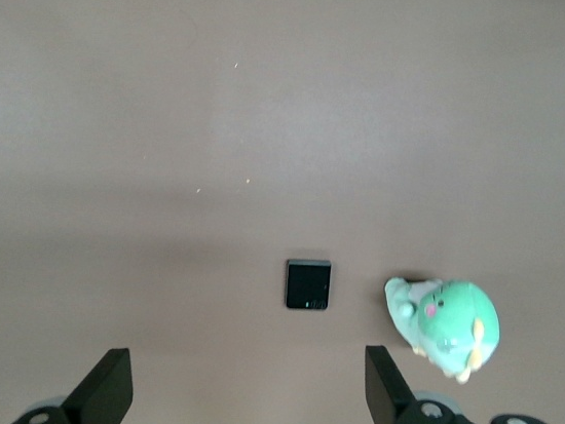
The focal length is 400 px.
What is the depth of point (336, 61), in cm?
62.3
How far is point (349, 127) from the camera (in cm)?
63.9
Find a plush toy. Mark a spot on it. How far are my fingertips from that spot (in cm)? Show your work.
Where the fingertips would meet: pixel (248, 354), depth: about 16.4 cm
Plush toy: pixel (447, 320), depth: about 52.1 cm
Forward = object depth - fingertip depth = 52.1 - 16.4 = 35.7 cm
Right of the fingertips: about 23.8 cm
Down from the fingertips: about 8.6 cm
Total distance = sqrt(forward^2 + right^2 + down^2) = sqrt(35.7^2 + 23.8^2 + 8.6^2) = 43.8 cm
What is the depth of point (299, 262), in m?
0.660
